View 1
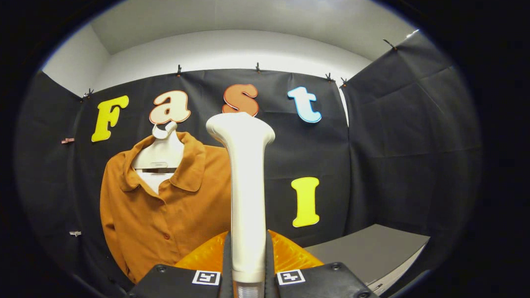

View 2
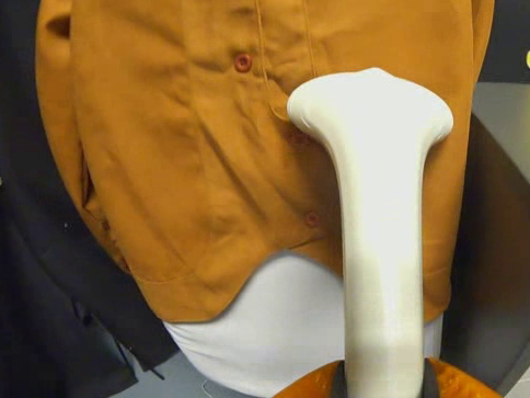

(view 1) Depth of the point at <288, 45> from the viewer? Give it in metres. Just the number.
1.144
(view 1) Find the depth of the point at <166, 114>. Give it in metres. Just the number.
0.719
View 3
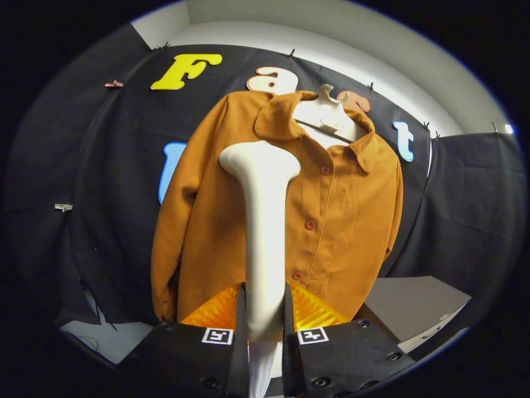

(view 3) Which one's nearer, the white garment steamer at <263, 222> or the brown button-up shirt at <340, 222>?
white garment steamer
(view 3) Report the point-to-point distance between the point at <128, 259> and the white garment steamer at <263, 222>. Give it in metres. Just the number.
0.803
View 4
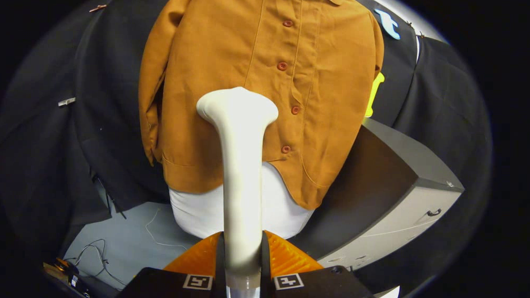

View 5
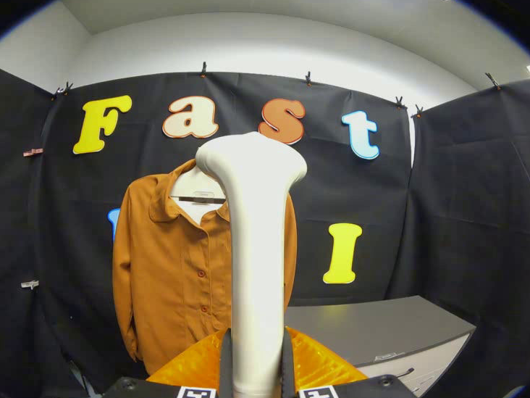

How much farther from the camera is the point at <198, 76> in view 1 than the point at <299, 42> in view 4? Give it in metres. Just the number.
0.612
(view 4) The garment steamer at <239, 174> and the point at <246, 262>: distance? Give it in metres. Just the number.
0.077
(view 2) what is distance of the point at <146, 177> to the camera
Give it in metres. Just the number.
0.324
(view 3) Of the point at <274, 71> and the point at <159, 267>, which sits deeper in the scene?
point at <274, 71>
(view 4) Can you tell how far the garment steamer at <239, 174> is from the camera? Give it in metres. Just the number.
0.124
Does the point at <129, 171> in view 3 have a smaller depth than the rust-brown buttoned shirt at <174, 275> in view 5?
No
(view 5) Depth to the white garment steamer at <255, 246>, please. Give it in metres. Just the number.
0.121
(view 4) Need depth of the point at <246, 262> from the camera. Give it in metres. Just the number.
0.098
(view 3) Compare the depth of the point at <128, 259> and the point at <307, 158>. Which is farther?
point at <128, 259>
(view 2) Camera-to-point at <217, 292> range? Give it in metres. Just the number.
0.365
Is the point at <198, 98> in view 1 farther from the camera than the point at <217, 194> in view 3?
Yes
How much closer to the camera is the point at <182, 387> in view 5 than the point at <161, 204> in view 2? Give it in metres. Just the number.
0.282
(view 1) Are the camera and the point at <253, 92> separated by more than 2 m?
No
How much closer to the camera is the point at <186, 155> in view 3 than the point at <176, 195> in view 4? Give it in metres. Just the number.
0.062
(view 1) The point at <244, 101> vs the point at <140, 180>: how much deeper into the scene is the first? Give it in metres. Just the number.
0.582
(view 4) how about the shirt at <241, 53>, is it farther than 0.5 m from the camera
No
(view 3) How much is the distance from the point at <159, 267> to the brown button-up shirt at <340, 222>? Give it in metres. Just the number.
0.302
